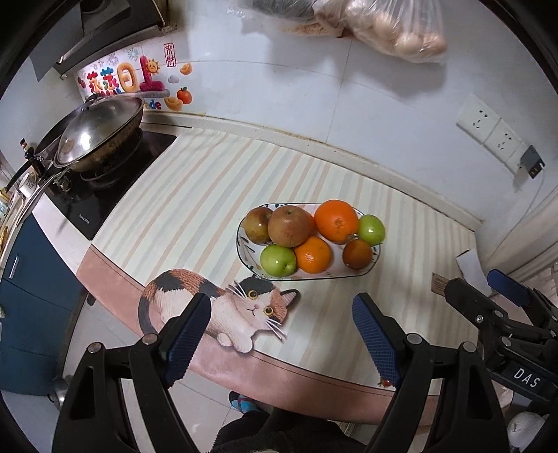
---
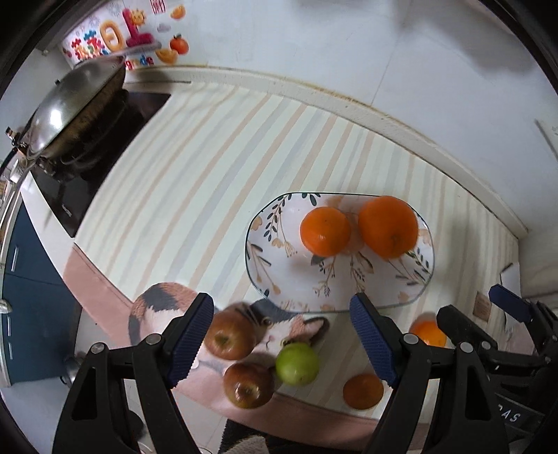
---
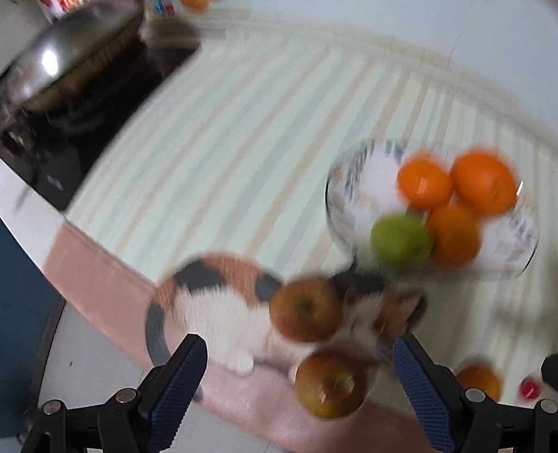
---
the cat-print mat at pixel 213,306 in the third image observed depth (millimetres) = 280
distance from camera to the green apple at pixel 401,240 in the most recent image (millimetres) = 224
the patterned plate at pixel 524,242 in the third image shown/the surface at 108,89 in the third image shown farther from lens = surface at 108,89 in the third image shown
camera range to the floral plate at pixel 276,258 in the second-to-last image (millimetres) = 282
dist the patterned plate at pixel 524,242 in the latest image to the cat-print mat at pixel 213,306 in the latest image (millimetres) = 373
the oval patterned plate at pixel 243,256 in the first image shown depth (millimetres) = 368
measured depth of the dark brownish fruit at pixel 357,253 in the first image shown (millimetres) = 350
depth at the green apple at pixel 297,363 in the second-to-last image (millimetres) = 207
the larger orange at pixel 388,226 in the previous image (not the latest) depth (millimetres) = 226
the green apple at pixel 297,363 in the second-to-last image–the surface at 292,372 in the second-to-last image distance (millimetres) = 12
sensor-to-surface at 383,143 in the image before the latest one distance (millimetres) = 351
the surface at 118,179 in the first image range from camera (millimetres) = 460
